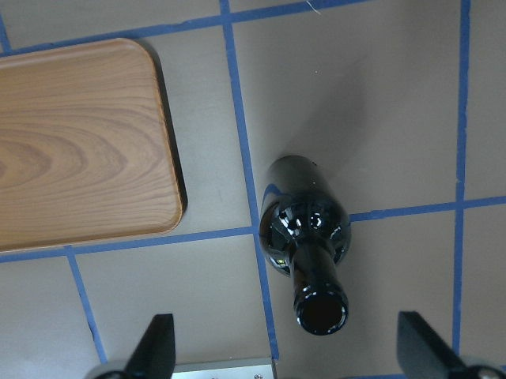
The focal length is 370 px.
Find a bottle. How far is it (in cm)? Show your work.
Location: (304, 224)
Endpoints: (262, 244), (348, 246)
Apparent size = sqrt((348 - 262)**2 + (246 - 244)**2) = 86 px
Real size ~ 6.6 cm
Distance from the camera = focal length * real size / apparent size = 370 * 6.6 / 86 = 28.4 cm
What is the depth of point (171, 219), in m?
0.45
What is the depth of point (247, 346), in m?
0.50
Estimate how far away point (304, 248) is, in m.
0.25
